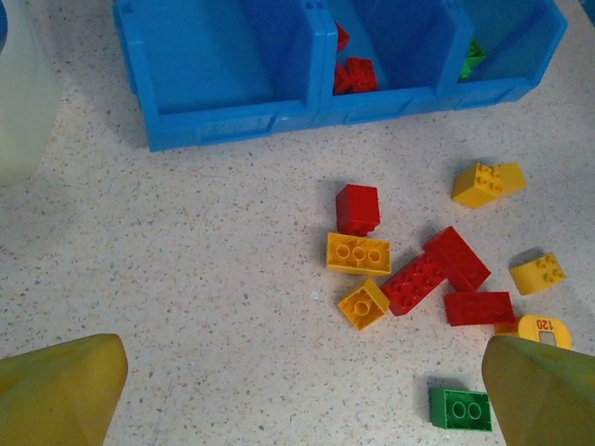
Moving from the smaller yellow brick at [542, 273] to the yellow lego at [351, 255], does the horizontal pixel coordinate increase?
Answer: no
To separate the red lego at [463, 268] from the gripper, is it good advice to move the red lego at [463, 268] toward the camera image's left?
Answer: no
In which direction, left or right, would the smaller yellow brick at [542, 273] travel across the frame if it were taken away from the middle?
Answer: right
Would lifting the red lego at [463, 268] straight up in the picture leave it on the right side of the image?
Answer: yes
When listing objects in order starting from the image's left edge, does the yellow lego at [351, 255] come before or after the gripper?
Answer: after
